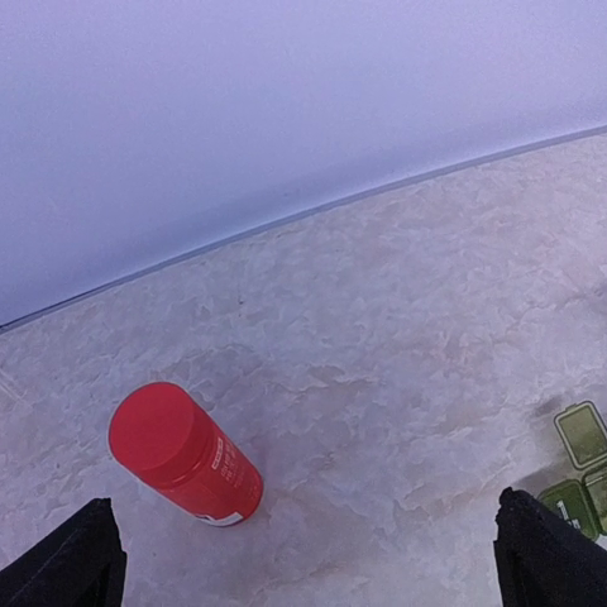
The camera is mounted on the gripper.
> gripper needs to line up with the orange-red bottle. which way should it move sideways, left or right?
left
> As pictured, is the lid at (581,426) to the right or the left of the gripper fingers?
right
